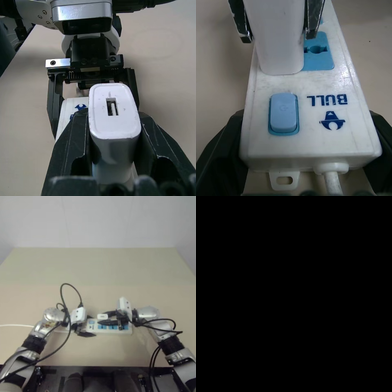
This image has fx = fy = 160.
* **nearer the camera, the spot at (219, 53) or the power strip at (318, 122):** the power strip at (318, 122)
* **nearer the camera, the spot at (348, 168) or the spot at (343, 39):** the spot at (348, 168)
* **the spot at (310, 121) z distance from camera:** 2.8 inches
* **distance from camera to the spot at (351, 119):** 2.8 inches
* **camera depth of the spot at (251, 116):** 2.8 inches
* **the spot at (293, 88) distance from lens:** 3.2 inches
